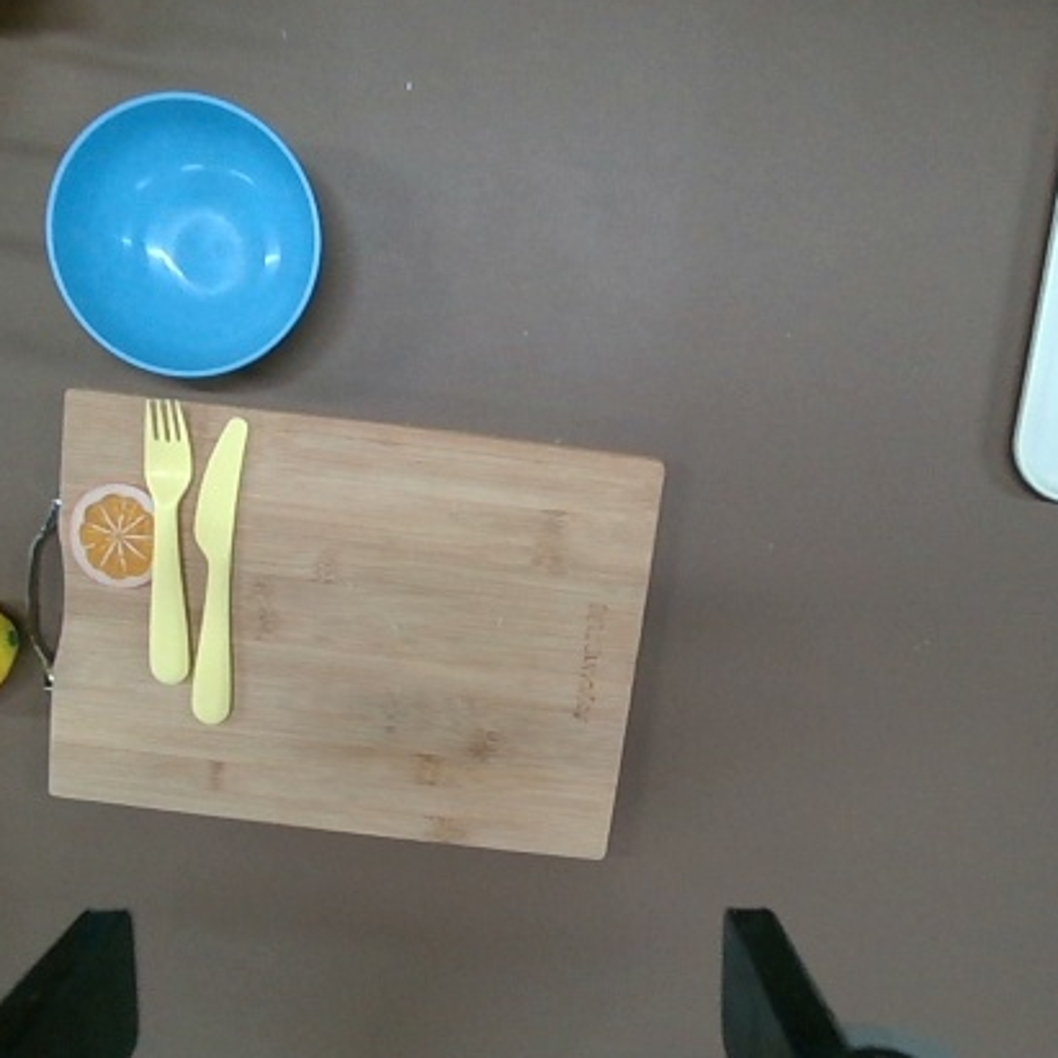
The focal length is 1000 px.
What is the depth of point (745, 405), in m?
0.560
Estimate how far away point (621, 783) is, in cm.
59.7
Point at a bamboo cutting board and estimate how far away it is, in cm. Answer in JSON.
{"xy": [444, 583], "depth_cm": 56.3}
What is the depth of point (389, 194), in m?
0.540
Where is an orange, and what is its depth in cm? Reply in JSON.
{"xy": [111, 523], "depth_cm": 55.2}
